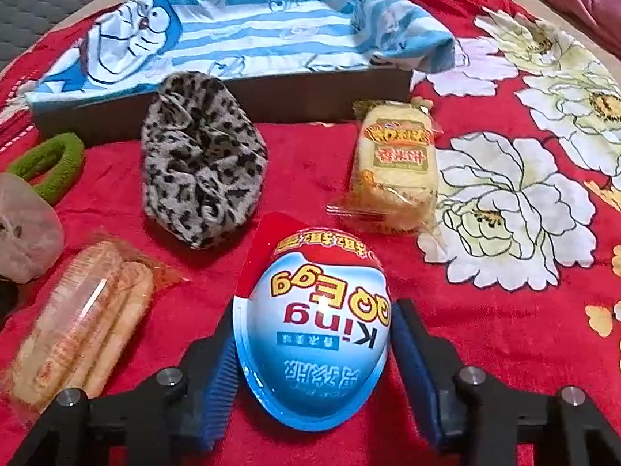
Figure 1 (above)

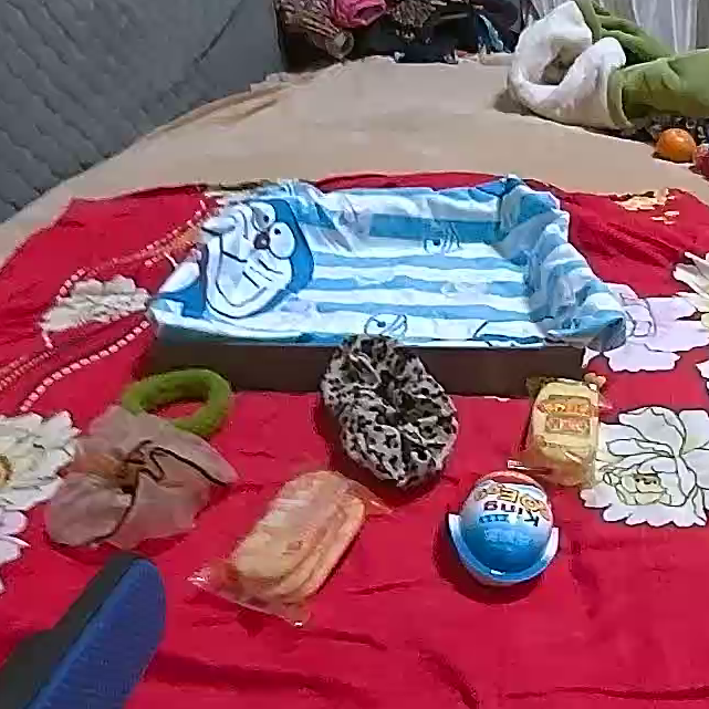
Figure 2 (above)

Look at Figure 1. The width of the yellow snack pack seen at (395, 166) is 4.3 centimetres.
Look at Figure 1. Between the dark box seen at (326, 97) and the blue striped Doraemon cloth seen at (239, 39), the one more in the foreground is the dark box.
